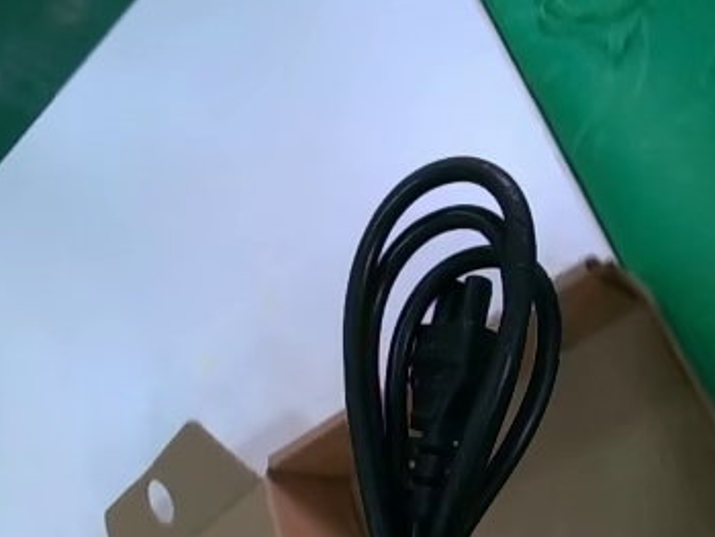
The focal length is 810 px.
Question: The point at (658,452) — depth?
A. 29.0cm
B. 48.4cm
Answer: A.

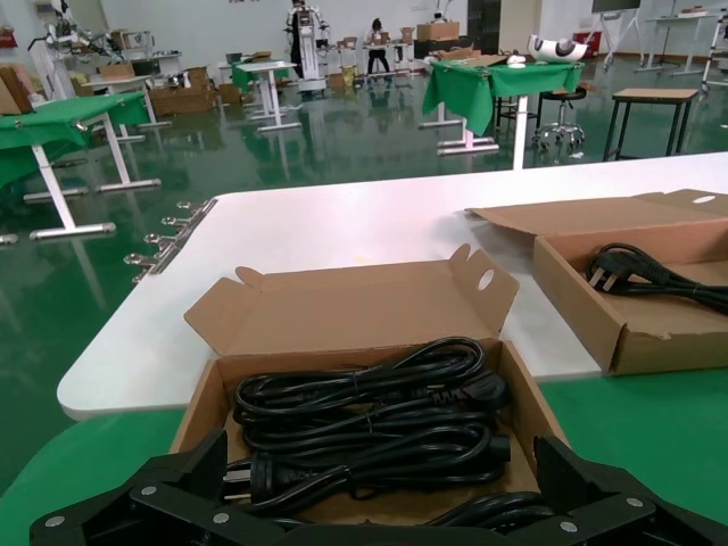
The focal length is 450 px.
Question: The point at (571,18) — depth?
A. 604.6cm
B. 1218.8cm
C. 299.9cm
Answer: A.

